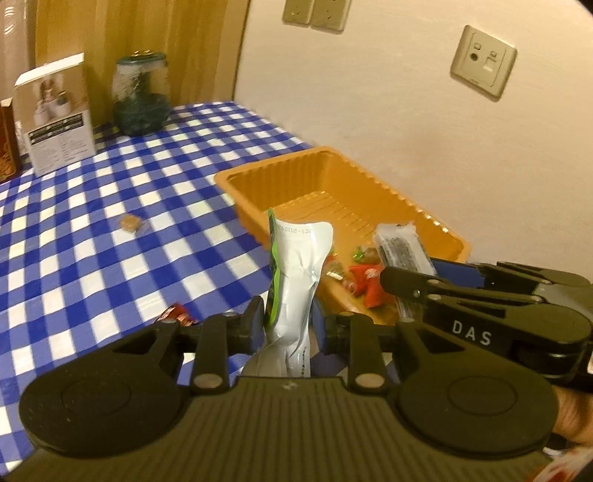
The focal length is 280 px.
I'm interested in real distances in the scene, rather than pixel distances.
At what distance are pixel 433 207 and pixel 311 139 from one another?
0.290 metres

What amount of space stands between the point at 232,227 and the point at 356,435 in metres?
0.323

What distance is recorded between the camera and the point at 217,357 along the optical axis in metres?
0.071

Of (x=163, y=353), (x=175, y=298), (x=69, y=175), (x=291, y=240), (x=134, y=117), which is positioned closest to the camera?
(x=163, y=353)

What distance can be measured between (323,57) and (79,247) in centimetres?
52.7

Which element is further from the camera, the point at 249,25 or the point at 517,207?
the point at 249,25

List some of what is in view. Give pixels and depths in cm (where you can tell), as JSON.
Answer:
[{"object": "blue checked tablecloth", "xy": [111, 237], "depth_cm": 29.5}, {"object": "dark glass jar", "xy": [141, 96]}, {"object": "small brown candy", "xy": [132, 223], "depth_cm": 30.6}, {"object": "white box", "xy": [55, 115]}, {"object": "red wrapped snack", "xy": [176, 315]}]

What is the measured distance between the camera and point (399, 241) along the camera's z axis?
198mm

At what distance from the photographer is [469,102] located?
305 mm

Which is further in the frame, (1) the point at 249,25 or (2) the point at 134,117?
(1) the point at 249,25

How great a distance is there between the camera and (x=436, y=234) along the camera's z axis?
1.108 ft

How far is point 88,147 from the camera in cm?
39.2

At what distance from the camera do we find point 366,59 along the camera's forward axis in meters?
0.400

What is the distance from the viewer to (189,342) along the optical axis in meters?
0.088

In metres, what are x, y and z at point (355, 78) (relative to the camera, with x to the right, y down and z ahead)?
(0.122, -0.282, 0.432)

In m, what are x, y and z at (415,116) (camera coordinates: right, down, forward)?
(0.205, -0.190, 0.383)

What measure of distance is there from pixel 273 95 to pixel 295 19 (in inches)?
7.78

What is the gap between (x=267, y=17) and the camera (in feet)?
1.674
